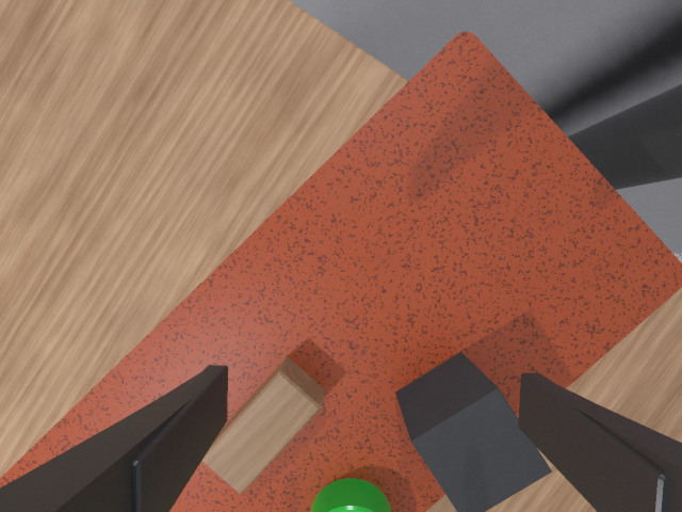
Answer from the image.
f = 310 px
Say whether the surface at (9, 325) is located less than 40 centimetres from the camera that shot this. (Y/N)
Y
Depth estimate for the cube at pixel (469, 435), please. Reply in plain English.
Roughly 16.5 centimetres from the viewpoint.
Looking at this photo, what's the depth of the block at pixel (264, 426)? Reply in plain English.
Close to 19.6 centimetres.
